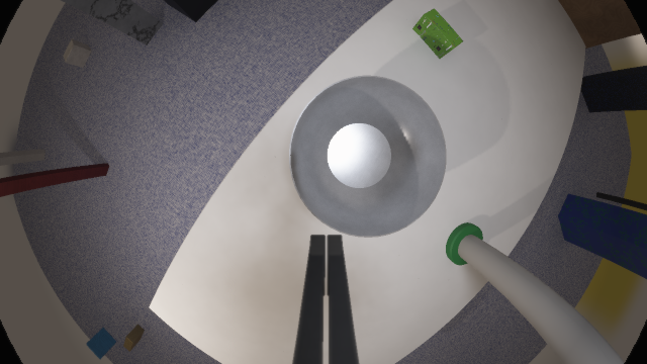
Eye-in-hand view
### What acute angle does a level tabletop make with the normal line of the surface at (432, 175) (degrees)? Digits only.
8

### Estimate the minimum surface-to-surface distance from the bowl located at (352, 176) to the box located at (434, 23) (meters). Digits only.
0.15

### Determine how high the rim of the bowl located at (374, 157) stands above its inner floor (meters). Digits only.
0.10

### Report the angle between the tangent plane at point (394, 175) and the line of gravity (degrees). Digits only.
50

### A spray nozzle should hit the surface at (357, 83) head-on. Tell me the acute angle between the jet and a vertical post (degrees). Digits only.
84

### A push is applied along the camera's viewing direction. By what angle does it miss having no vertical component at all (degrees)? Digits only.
82

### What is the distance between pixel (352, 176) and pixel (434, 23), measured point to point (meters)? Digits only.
0.31

